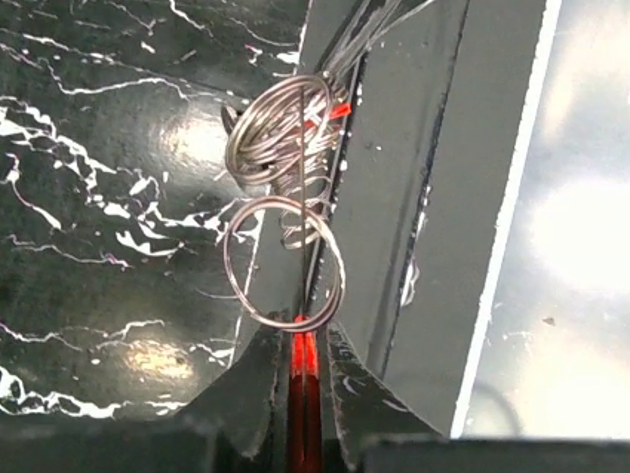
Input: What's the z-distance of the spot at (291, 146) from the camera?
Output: 157 mm.
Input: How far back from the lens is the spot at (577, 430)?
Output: 431 mm.
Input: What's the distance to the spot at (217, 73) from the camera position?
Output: 359 mm.
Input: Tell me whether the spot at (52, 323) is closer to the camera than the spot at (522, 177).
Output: Yep.
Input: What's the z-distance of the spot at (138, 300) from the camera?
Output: 356 mm.
